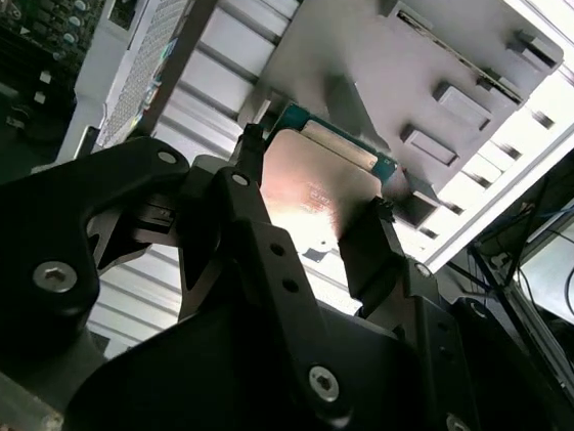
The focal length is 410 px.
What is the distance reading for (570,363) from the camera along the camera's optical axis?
1.15m

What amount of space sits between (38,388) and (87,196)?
0.04 meters

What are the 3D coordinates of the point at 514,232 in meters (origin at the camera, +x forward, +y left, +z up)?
(1.414, -0.789, -0.060)

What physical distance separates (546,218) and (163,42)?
1277 millimetres

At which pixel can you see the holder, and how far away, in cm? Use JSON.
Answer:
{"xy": [446, 71], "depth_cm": 35.7}

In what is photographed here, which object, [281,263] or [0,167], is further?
[0,167]

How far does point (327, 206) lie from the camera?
146 mm

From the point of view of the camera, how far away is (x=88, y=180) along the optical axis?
0.08 m

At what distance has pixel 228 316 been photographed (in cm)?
7.6

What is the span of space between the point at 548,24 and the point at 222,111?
11.53 inches

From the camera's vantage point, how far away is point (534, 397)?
0.289 feet

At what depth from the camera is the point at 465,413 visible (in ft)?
0.23

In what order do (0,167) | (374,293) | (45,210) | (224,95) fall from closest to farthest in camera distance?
1. (45,210)
2. (374,293)
3. (0,167)
4. (224,95)

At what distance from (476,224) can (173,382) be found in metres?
0.46

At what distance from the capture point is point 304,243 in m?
0.15

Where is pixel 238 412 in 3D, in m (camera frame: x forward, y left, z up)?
(0.062, 0.007, -0.030)

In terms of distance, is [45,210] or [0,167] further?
[0,167]

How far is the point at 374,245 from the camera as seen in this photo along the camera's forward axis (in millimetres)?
136

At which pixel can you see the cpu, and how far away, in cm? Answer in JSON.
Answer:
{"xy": [313, 188], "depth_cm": 14.2}
